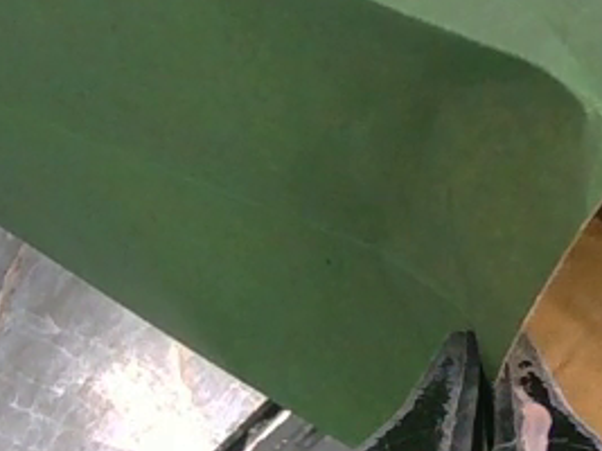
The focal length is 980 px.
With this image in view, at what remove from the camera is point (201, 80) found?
0.532 ft

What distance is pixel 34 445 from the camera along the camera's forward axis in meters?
0.334

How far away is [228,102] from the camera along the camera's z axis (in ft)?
0.524

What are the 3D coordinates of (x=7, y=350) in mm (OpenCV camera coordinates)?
(-90, 40, 334)

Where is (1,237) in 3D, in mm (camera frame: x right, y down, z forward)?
(-93, 4, 338)

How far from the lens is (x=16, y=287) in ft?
1.109

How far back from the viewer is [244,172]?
0.170 m

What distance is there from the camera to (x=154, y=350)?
0.358 meters

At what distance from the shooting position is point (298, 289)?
0.588 ft

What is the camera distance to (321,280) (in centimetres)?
17.2

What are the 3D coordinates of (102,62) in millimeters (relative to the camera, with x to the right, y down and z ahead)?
(-34, -29, 181)

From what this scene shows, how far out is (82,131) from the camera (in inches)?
8.02
